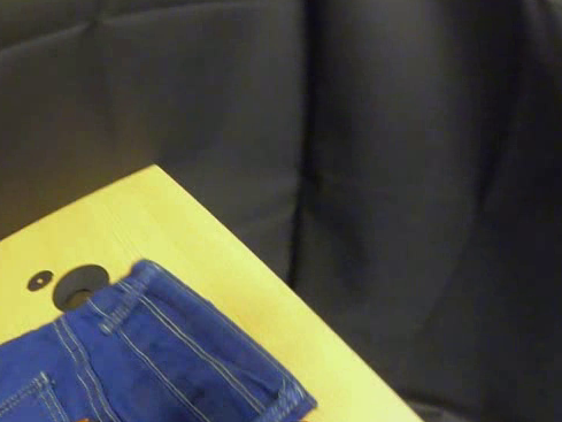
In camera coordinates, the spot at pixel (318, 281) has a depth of 73 centimeters.
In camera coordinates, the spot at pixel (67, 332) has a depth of 21 centimeters.
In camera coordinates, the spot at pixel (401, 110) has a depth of 48 centimeters.
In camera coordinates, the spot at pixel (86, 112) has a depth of 32 centimeters.
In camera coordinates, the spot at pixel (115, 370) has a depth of 19 centimeters.
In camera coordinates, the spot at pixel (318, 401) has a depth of 19 centimeters.
